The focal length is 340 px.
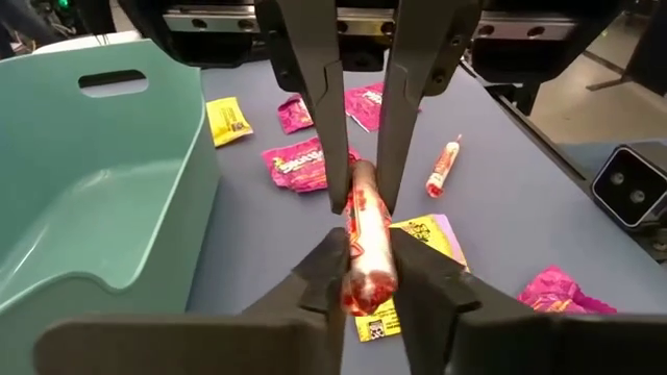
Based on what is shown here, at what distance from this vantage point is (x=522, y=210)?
256 millimetres

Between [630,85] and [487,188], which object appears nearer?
[487,188]

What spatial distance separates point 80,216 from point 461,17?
0.334 meters

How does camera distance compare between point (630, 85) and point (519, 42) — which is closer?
point (519, 42)

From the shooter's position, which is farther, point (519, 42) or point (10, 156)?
point (10, 156)

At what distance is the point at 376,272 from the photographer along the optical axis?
0.084 metres

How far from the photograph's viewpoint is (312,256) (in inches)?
3.32

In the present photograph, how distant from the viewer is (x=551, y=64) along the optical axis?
156mm

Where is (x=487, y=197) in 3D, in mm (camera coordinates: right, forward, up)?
(121, 270, -5)

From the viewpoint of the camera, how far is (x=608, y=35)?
93.14 inches

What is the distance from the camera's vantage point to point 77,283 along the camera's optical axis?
0.116 m

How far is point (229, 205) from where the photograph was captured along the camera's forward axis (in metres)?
0.294

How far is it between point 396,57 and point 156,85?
9.96 inches

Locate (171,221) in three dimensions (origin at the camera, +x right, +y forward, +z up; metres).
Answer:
(-0.094, 0.191, -0.017)

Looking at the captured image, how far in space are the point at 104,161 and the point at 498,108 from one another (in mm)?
408

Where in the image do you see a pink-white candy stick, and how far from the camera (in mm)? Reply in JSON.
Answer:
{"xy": [367, 225], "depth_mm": 99}

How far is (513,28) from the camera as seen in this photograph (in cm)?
13.8

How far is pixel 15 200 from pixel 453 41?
329 millimetres
